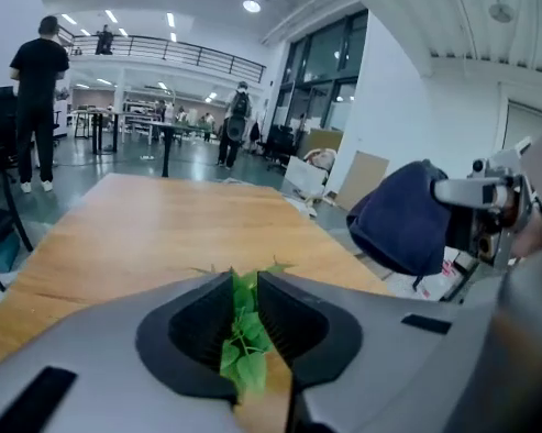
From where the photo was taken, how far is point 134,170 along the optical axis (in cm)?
183.0

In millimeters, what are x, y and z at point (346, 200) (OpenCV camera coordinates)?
(1378, -262, 2934)

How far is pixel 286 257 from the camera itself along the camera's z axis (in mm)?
538

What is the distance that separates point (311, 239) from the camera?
69.0 cm

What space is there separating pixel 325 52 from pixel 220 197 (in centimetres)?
518.4

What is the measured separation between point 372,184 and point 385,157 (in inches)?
18.42

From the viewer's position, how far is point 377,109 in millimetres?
2246

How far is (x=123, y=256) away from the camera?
324mm

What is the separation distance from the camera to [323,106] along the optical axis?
3573mm

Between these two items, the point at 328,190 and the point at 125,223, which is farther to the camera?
the point at 328,190

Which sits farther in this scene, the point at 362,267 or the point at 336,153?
the point at 336,153

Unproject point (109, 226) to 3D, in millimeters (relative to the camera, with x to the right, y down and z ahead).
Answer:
(-488, 51, 372)

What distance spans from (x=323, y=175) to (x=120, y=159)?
359.7 cm

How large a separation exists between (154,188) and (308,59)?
573.6cm

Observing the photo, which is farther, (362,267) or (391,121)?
(391,121)

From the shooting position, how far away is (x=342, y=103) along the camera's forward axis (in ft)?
10.382

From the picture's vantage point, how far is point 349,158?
9.289ft

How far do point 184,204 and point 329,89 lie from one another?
4323 mm

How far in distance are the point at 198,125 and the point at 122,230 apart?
1.367 meters

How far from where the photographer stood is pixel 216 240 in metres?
0.509

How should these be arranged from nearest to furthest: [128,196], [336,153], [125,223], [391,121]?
[125,223] < [128,196] < [391,121] < [336,153]

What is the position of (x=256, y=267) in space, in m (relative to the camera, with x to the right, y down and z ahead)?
(-0.038, 0.144, 0.462)

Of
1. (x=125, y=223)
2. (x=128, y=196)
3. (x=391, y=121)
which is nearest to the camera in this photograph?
(x=125, y=223)
